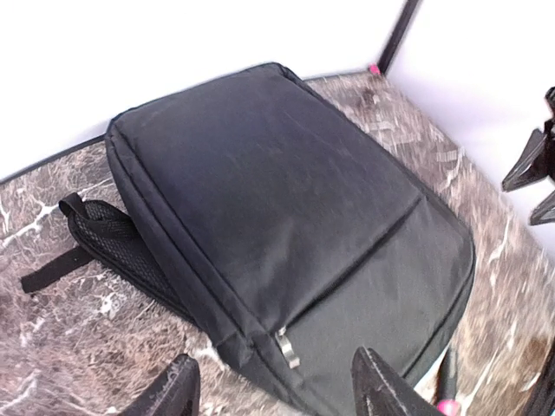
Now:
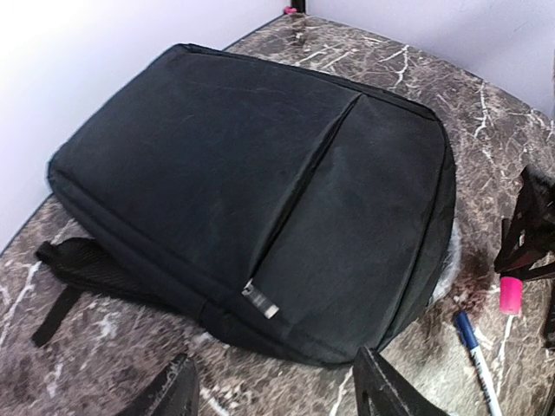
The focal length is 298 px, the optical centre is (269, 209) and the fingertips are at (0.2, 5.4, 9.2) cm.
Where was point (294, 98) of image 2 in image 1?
[373, 178]
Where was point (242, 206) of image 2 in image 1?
[302, 262]
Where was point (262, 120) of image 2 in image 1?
[344, 188]
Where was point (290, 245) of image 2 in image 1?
[329, 311]
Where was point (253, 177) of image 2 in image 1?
[320, 240]
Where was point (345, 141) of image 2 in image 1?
[402, 237]
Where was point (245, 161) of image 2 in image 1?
[318, 222]
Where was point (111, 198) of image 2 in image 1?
[175, 195]
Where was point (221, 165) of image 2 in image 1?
[295, 216]
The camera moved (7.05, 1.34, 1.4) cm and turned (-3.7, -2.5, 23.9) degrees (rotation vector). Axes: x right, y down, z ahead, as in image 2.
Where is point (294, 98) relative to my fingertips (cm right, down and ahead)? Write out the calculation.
Match in image 1: (373, 178)
Lens distortion: small
With the camera's turn undone = (373, 178) rotated by (3.7, 2.5, -23.9) degrees = (363, 115)
Shift in x = 363 - 294 = 69 px
Pixels from centre = 363 - 269 = 94 px
Depth = (focal length * move right - pixels from centre * move ahead) / shift = (298 * 7.05 - 94 * 1.4) / 69 = (2100.9 - 131.6) / 69 = 1969.3 / 69 = 28.5 cm
Right of the camera ~ 2.5 cm
Down from the camera ~ -11.2 cm
From the fingertips = (right, down, depth) - fingertips = (2.5, -11.2, 28.5) - (0.2, 5.4, 9.2) = (2.3, -16.6, 19.3) cm
Between the fingers? no
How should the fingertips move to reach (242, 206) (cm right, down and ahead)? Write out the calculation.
Match in image 1: (302, 262)
Lens distortion: small
With the camera's turn undone = (302, 262) rotated by (3.7, 2.5, -23.9) degrees = (329, 223)
Shift in x = 329 - 242 = 87 px
Pixels from centre = 329 - 269 = 60 px
Depth = (focal length * move right - pixels from centre * move ahead) / shift = (298 * 7.05 - 60 * 1.4) / 87 = (2100.9 - 84) / 87 = 2016.9 / 87 = 23.2 cm
Right of the camera = (x - centre x) * depth / focal length = (242 - 269) * 23.2 / 298 = -2.1 cm
Down from the camera = (y - centre y) * depth / focal length = (206 - 209) * 23.2 / 298 = -0.2 cm
From the fingertips = (right, down, depth) - fingertips = (-2.1, -0.2, 23.2) - (0.2, 5.4, 9.2) = (-2.3, -5.6, 14.0) cm
Between the fingers? no
